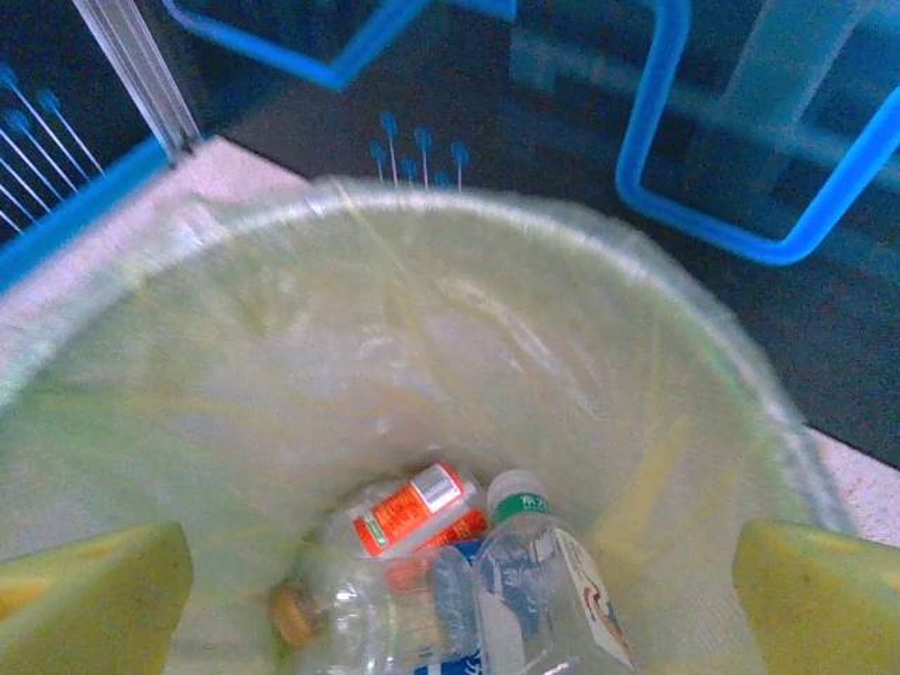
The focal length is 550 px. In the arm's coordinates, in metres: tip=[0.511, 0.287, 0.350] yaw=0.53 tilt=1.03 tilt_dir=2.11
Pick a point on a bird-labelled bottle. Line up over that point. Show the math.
Bird-labelled bottle: at (544, 608)
Going straight down, the gripper lands at: (465, 651)
Offset right in the picture ≈ 0.038 m
Offset up in the picture ≈ 0.014 m
Picture right, in the arm's axes = (cos(yaw), sin(yaw)) = (cos(0.53), sin(0.53)) = (0.863, 0.506)
Picture up, in the arm's axes = (-sin(yaw), cos(yaw)) = (-0.506, 0.863)
Move = offset right × picture right + offset up × picture up = 0.038 × (0.863, 0.506) + 0.014 × (-0.506, 0.863) = (0.026, 0.031) m
Goal = tip + move = (0.511, 0.287) + (0.026, 0.031) = (0.537, 0.318) m
Length of the move = √(0.026² + 0.031²) = 0.040 m
Lined up before the move (within 0.02 m)? 0.040 ≥ 0.02, so no
